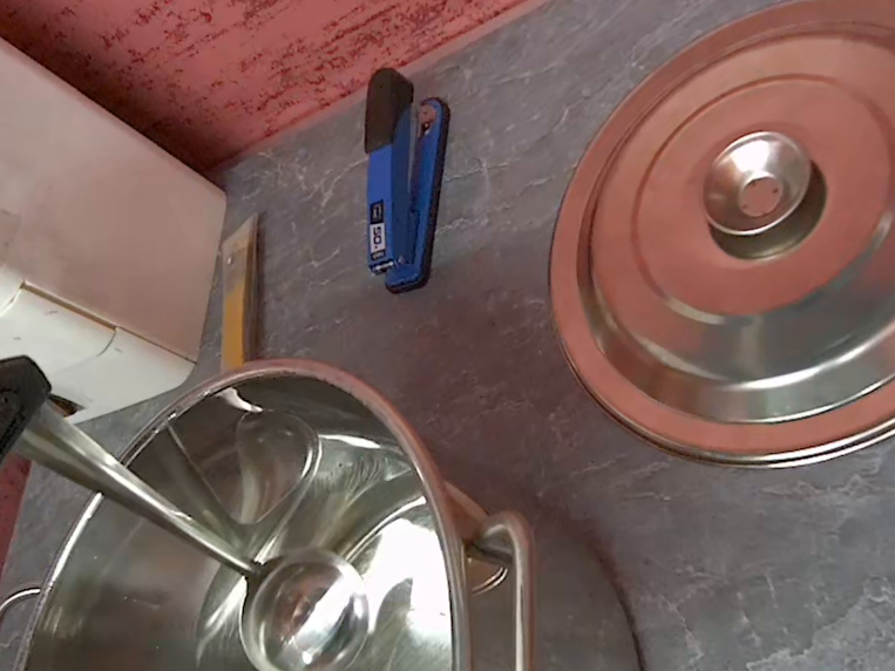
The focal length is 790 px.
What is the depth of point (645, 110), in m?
0.498
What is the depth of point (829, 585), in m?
0.352
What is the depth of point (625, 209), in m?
0.471
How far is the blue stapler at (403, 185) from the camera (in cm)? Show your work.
True size ≈ 14.8 cm
Edge pixels: (398, 291), (408, 82)
Size in the image = sqrt((408 - 398)^2 + (291 - 82)^2) = 209 px
Depth = focal length * true size / size in the image = 790 * 14.8 / 209 = 55.9 cm
